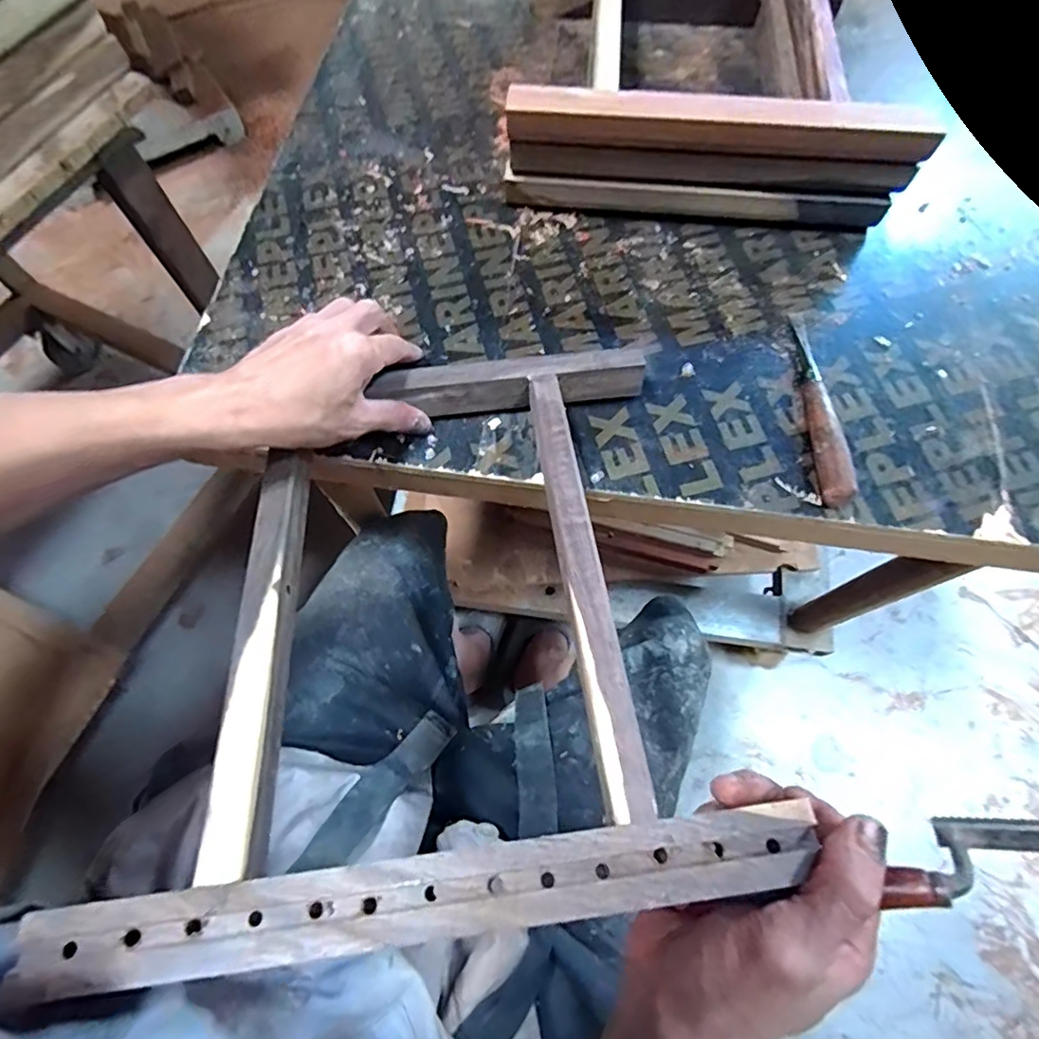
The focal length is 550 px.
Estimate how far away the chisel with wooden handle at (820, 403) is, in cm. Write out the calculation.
Edge pixels: (801, 315), (837, 510)
Real size: about 14.8 cm
Size in pixels = sqrt((837 - 801)^2 + (510 - 315)^2) = 198 px
Depth = focal length * real size / size in pixels = 550 * 14.8 / 198 = 41.1 cm
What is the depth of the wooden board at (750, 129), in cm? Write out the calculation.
Edge pixels: (506, 113), (943, 137)
Real size: about 33.5 cm
Size in pixels = sqrt((943 - 506)^2 + (137 - 113)^2) = 438 px
Depth = focal length * real size / size in pixels = 550 * 33.5 / 438 = 42.1 cm
